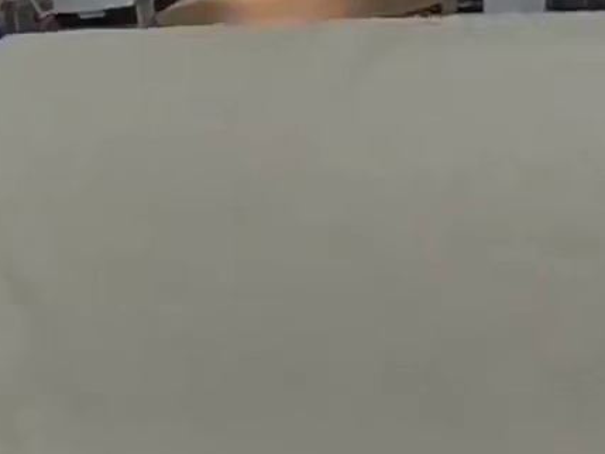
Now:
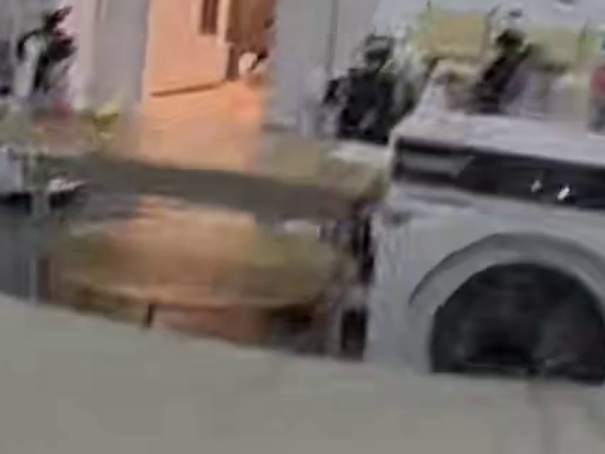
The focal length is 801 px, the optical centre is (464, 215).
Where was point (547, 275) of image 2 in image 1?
out of view
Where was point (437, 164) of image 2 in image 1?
out of view
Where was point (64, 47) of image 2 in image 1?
out of view
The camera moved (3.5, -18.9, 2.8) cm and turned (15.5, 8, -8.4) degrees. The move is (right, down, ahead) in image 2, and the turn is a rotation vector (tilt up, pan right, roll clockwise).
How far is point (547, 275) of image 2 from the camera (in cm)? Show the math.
Same point in image 1: out of view, so can't triangulate
Depth ≈ 145.5 cm
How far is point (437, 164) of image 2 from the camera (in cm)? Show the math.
Same point in image 1: out of view, so can't triangulate
Depth ≈ 141.1 cm
